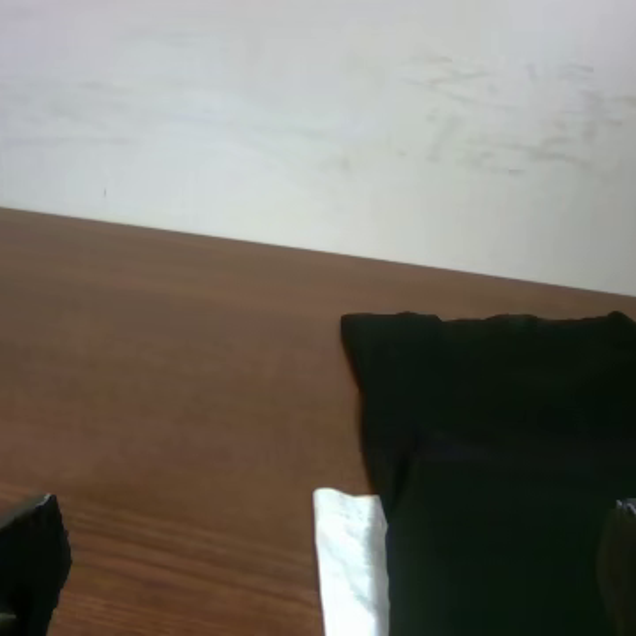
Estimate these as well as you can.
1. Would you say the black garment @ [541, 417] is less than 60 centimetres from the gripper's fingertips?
yes
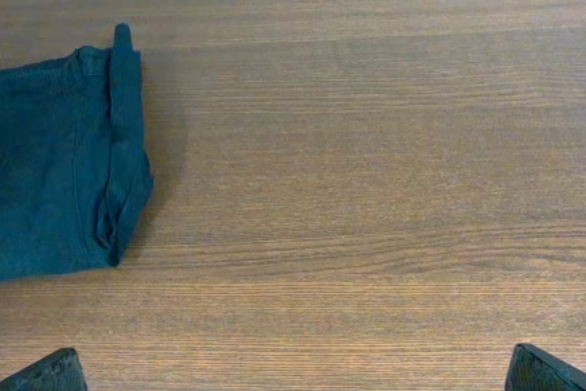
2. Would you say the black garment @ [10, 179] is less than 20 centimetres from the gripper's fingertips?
no
